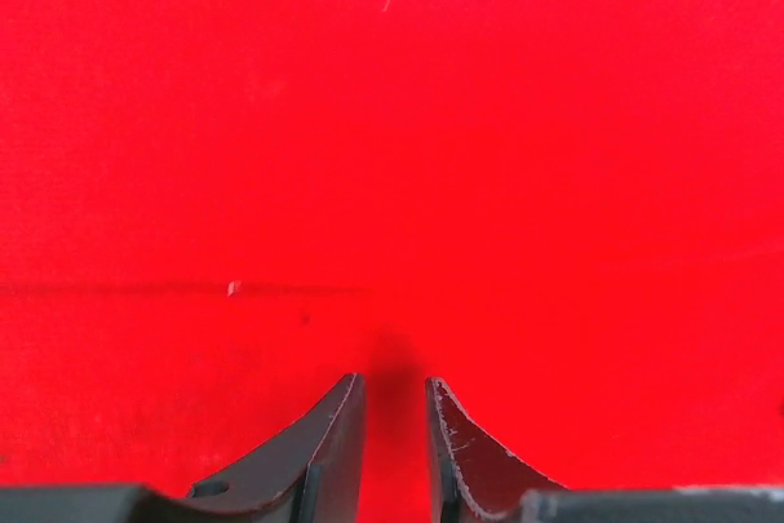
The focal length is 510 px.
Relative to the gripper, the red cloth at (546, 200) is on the right.
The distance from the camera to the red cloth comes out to 164 millimetres.
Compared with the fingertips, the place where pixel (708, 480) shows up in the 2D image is lower.
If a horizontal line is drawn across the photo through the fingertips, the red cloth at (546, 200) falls above it.
